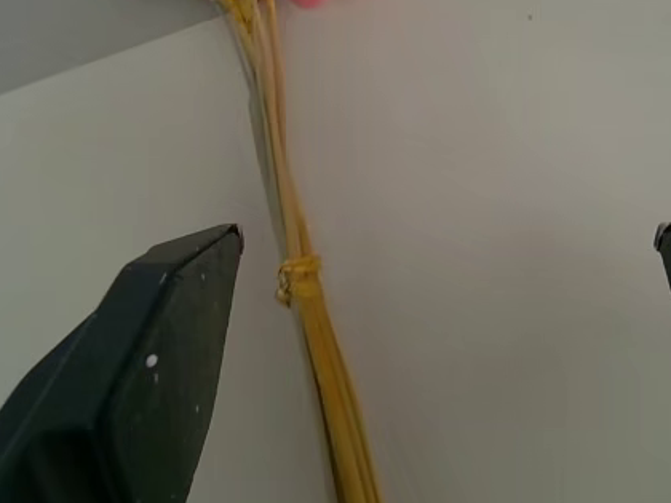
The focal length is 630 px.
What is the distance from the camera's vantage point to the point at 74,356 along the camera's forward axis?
0.067m

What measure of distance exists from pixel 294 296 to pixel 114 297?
8.4cm

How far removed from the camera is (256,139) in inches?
7.10

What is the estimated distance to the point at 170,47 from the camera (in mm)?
199

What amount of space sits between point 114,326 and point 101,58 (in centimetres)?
15.5

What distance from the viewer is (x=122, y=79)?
0.195 m

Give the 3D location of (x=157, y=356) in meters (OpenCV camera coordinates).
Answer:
(-0.019, 0.011, 0.070)

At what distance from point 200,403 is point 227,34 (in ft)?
0.478

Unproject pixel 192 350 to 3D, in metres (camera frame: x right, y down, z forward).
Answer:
(-0.018, 0.012, 0.081)

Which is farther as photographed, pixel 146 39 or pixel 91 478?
pixel 146 39

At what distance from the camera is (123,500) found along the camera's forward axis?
66mm

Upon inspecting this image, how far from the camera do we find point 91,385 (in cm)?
6.4

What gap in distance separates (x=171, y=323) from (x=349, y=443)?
0.078 metres

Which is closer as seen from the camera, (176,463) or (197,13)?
(176,463)

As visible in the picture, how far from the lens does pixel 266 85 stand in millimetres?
184

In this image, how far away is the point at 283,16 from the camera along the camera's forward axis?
0.200 metres

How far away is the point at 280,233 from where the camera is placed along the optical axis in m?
0.166

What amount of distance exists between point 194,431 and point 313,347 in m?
0.069

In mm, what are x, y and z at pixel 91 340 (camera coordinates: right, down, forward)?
(-25, 9, 68)
